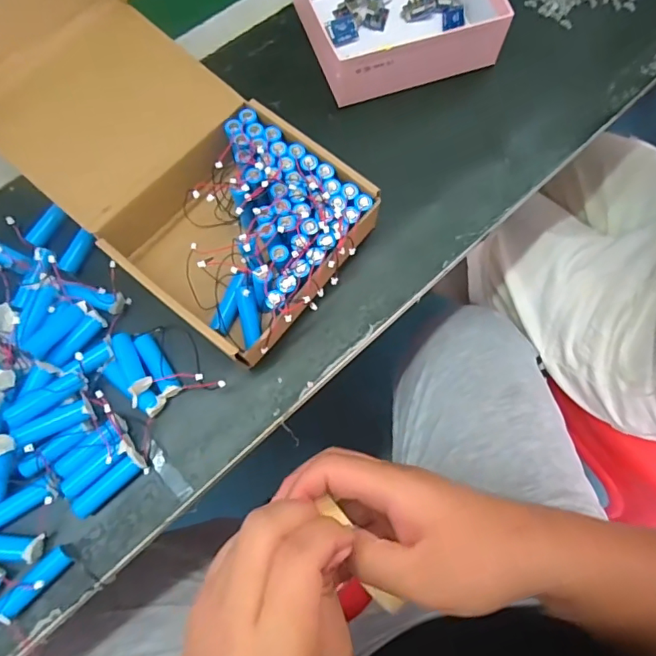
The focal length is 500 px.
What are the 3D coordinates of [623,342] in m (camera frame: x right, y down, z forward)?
(0.333, 0.016, 0.547)

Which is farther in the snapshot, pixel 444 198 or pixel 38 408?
pixel 444 198

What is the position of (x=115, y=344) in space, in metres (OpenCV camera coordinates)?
(-0.160, 0.011, 0.391)

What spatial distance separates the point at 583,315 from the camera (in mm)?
574

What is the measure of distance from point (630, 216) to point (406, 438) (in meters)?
0.424

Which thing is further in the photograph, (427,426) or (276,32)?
(427,426)

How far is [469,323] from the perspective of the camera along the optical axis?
56.4 centimetres

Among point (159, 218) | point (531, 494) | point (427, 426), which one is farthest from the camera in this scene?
point (427, 426)

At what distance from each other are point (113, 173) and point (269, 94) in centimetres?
16.1

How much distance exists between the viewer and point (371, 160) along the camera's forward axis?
0.529 m

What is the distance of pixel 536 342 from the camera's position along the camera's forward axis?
628mm

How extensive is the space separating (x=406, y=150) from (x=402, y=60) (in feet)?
0.367

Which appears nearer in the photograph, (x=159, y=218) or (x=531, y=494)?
(x=159, y=218)

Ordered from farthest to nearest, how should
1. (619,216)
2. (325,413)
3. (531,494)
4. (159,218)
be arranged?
(325,413) → (619,216) → (531,494) → (159,218)

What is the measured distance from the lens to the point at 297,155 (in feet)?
1.263

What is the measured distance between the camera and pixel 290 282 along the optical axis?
1.164ft

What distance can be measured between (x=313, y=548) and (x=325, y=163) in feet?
0.889

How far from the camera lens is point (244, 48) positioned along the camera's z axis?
465mm

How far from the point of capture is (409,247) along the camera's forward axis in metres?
0.426

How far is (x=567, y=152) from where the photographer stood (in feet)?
1.438

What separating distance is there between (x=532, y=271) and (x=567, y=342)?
0.316 feet

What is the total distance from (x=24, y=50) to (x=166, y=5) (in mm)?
284

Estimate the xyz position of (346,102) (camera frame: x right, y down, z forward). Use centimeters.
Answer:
(1.7, -20.4, 44.0)
